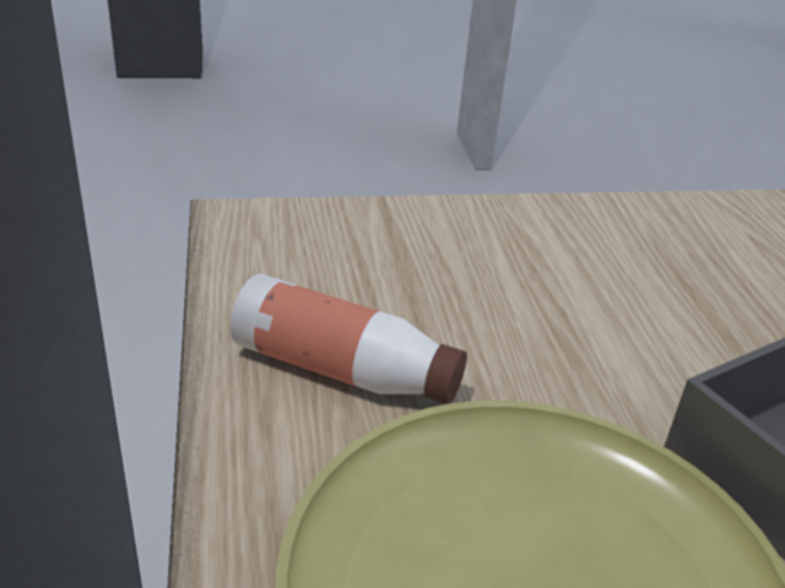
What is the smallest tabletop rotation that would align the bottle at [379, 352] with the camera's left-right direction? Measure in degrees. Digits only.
24
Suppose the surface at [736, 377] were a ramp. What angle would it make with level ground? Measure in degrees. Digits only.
90
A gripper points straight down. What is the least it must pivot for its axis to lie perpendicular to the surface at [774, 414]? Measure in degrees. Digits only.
0
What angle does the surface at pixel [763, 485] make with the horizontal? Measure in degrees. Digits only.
90
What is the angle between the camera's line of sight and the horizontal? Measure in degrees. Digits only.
35
